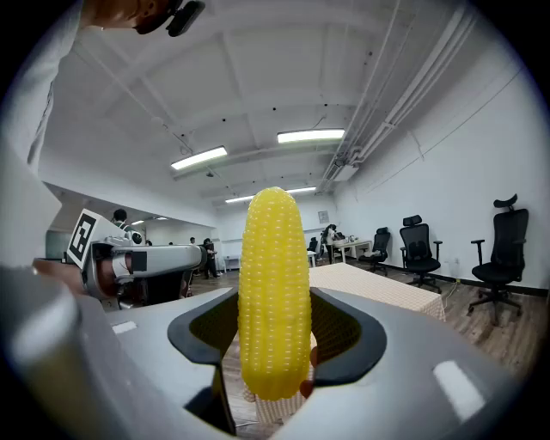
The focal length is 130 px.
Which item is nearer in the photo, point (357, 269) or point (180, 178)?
point (357, 269)

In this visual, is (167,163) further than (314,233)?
No

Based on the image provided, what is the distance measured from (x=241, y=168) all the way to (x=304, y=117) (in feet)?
7.114

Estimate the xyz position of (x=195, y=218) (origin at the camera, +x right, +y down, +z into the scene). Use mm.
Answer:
(-2733, -93, 4054)

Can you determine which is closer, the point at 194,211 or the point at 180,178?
the point at 180,178

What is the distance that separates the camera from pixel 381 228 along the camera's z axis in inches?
102.42

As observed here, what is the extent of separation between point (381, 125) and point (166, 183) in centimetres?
495.8

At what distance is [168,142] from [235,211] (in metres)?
3.741

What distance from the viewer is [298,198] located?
5551 millimetres

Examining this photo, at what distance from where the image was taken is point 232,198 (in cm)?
455.6

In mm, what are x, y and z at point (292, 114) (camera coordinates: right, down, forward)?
(359, -2194, 2214)

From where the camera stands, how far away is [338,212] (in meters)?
5.276

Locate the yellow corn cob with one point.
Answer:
(275, 284)

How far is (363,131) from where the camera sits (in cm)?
234.2

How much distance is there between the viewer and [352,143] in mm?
2589

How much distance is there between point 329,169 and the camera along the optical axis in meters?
3.577

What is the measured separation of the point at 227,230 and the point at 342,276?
17.179 ft

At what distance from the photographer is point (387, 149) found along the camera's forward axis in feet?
6.807
